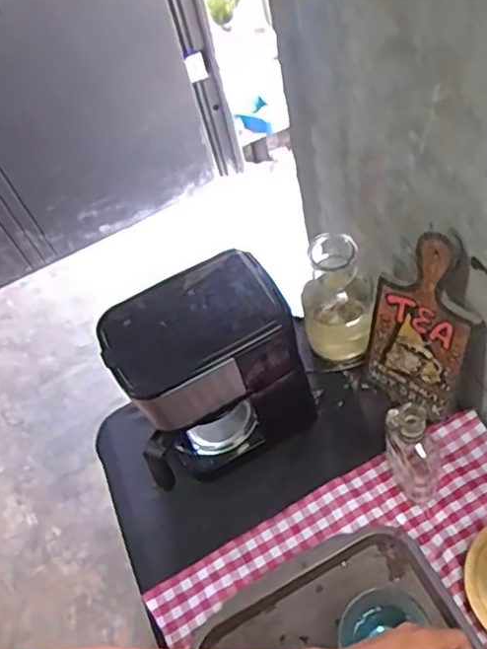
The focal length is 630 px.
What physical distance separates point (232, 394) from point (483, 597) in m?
0.37

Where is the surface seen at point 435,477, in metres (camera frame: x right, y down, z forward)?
(0.254, 0.203, 0.793)

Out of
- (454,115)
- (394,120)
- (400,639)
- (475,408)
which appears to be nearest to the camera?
(400,639)

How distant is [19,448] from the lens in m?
1.80

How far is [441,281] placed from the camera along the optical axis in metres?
0.71

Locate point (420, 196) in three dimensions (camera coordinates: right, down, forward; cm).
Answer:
(20.9, -14.9, 72.1)

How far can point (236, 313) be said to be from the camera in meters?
0.70

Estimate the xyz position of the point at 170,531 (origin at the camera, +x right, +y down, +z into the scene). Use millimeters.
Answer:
(-94, 280, 864)

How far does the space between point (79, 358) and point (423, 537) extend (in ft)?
4.47

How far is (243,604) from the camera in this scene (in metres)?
0.75

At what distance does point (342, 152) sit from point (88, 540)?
1164 mm

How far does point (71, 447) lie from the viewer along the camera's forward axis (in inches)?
69.04

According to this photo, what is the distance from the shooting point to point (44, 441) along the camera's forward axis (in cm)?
179.6

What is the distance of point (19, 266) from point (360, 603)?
5.718ft

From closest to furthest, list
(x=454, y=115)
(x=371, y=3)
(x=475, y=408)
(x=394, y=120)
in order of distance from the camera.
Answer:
(x=454, y=115) < (x=371, y=3) < (x=394, y=120) < (x=475, y=408)

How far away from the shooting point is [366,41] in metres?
0.70

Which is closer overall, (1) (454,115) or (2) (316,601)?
(1) (454,115)

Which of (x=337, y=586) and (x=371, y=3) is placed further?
(x=337, y=586)

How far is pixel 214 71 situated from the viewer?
2.06m

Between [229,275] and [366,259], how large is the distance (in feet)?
1.11

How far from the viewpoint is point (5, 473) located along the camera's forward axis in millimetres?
1763

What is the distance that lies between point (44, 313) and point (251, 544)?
151.1cm

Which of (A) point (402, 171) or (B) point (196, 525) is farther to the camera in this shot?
(B) point (196, 525)
